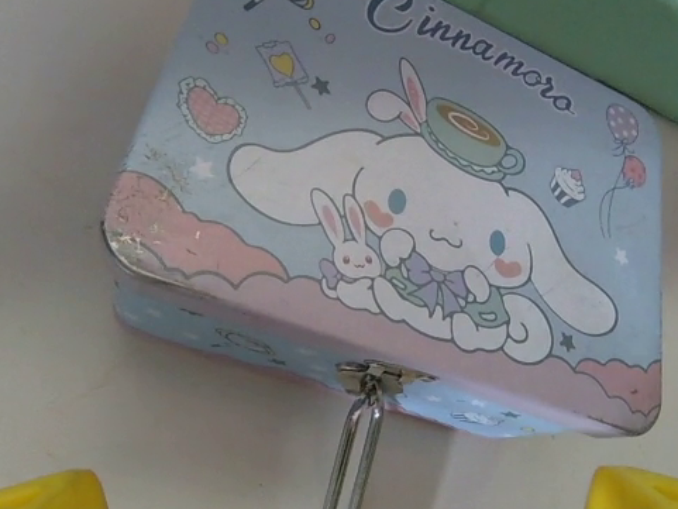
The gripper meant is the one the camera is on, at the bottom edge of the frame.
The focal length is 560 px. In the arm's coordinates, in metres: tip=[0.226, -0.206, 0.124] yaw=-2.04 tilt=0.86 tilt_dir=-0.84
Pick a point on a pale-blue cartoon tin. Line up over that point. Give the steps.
Pale-blue cartoon tin: pixel (182, 193)
Going straight down, the gripper lands at: (220, 492)
Error right in the picture ≈ -0.028 m
Error up in the picture ≈ 0.071 m
Picture right, in the arm's axes = (cos(yaw), sin(yaw)) = (cos(-2.04), sin(-2.04)) = (-0.452, -0.892)
Picture up, in the arm's axes = (-sin(yaw), cos(yaw)) = (0.892, -0.452)
Move = error right × picture right + error up × picture up = -0.028 × (-0.452, -0.892) + 0.071 × (0.892, -0.452) = (0.076, -0.007) m
New position = tip + move = (0.226, -0.206) + (0.076, -0.007) = (0.302, -0.213) m
Distance to move = √(0.076² + (-0.007)²) = 0.076 m
Already lined up (within 0.02 m)? 0.076 ≥ 0.02, so no
